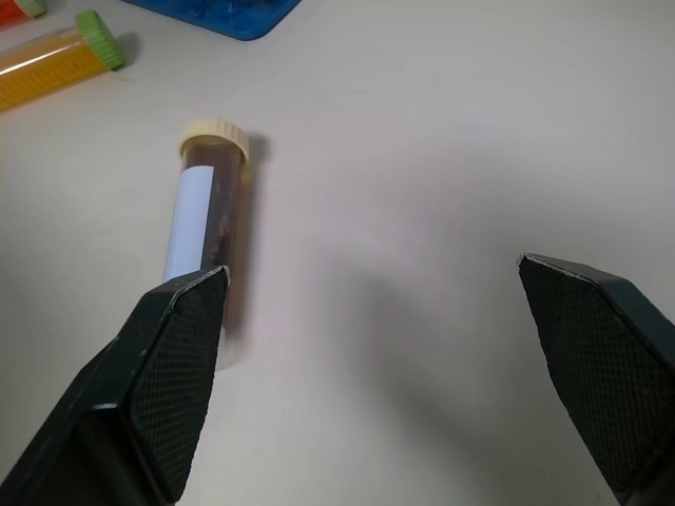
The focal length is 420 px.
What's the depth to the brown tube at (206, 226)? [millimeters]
~177 millimeters.
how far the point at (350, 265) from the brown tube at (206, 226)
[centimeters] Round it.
~6 centimeters.
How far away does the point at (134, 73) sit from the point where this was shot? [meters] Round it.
~0.28 meters.
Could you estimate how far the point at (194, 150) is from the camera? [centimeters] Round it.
~20 centimeters.
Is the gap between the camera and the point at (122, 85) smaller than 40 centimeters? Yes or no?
Yes.
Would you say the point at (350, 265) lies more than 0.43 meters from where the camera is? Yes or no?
No.
